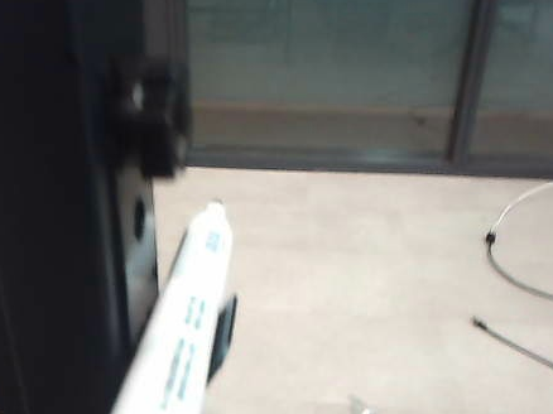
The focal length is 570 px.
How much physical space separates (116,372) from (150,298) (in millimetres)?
22

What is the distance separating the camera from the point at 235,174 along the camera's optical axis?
2.294 metres

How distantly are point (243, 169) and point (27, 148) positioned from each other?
7.420ft

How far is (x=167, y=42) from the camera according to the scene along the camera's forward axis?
2037mm

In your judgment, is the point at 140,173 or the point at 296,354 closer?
the point at 140,173

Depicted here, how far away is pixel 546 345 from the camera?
4.889 feet

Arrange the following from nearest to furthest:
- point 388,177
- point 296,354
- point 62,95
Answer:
point 62,95 < point 296,354 < point 388,177

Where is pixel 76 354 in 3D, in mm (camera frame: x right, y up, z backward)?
(-37, -28, -105)

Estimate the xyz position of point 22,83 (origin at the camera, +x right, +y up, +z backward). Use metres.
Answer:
(-0.037, 0.018, -0.081)

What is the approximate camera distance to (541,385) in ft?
4.457

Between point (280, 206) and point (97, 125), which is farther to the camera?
point (280, 206)

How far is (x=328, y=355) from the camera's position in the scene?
4.561 ft

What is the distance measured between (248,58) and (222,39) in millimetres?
114

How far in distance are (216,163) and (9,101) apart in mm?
2228

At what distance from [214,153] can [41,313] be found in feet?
7.210

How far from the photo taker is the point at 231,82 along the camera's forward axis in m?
2.159

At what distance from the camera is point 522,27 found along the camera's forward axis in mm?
2093

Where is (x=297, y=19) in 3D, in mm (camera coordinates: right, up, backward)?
(72, 665, -2058)

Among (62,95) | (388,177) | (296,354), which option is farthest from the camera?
(388,177)

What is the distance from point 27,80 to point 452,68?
88.38 inches

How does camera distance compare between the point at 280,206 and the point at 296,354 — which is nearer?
the point at 296,354

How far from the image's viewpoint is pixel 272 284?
5.372ft

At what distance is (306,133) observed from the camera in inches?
89.30
